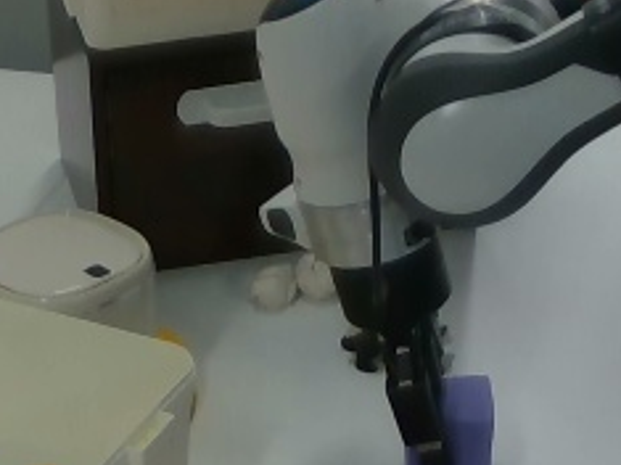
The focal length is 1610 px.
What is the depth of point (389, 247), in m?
1.02
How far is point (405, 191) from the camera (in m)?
0.90
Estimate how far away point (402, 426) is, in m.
1.07
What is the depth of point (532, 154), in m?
0.87
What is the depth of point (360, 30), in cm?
94.9
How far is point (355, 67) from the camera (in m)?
0.96
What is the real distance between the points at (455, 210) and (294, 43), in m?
0.15
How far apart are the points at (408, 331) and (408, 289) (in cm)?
3.1
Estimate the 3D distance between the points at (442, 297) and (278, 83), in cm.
18.9
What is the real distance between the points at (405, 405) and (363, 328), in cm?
5.8
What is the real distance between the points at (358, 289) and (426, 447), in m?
0.13
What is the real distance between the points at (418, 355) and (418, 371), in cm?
1.5
